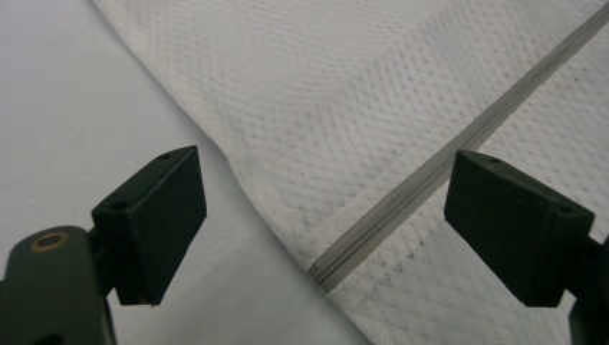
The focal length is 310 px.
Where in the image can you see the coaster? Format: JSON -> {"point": null}
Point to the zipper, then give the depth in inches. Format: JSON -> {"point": [422, 181], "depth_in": 5.9}
